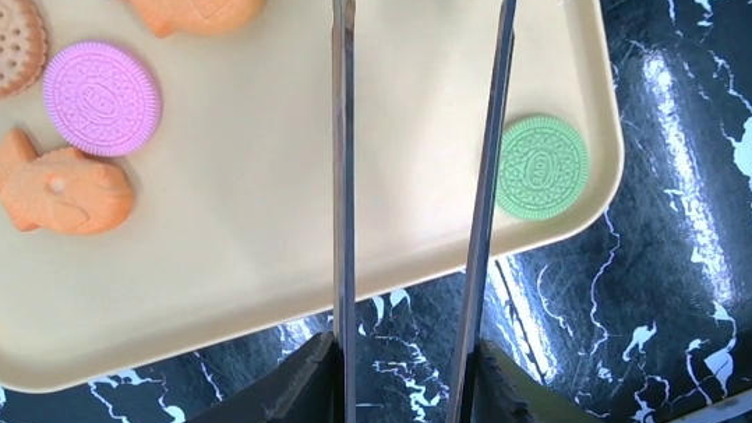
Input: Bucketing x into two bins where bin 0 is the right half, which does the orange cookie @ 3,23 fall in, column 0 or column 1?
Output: Column 1
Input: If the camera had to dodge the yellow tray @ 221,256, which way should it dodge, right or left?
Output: Right
